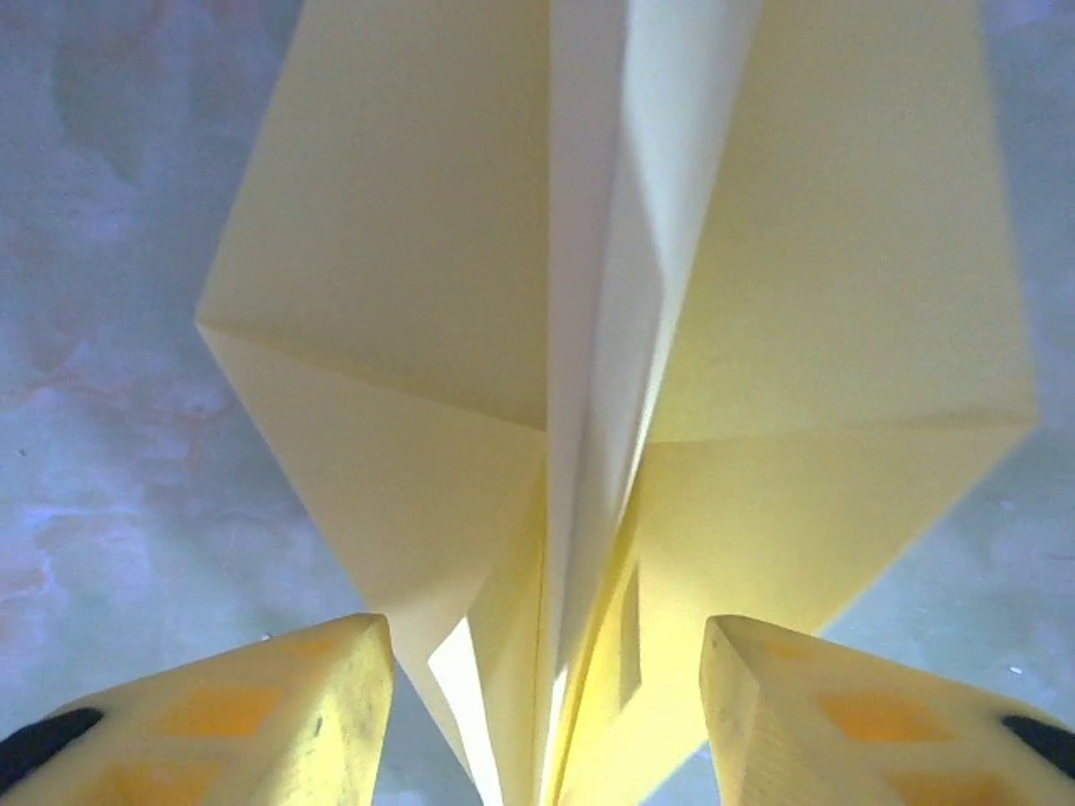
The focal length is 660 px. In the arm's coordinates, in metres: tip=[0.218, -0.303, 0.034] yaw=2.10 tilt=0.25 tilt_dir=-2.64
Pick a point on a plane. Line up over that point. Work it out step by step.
Plane: at (437, 336)
Spot straight below the gripper: (545, 559)
Error right in the image ≈ -0.018 m
Error up in the image ≈ 0.036 m
Image right, in the arm's axes = (cos(yaw), sin(yaw)) = (cos(2.10), sin(2.10)) = (-0.505, 0.863)
Image up, in the arm's axes = (-sin(yaw), cos(yaw)) = (-0.863, -0.505)
Move = error right × image right + error up × image up = -0.018 × (-0.505, 0.863) + 0.036 × (-0.863, -0.505) = (-0.022, -0.034) m
Goal = tip + move = (0.218, -0.303) + (-0.022, -0.034) = (0.196, -0.337) m
Length of the move = √((-0.022)² + (-0.034)²) = 0.040 m
Lined up to begin with (within 0.02 m)? 0.040 ≥ 0.02, so no
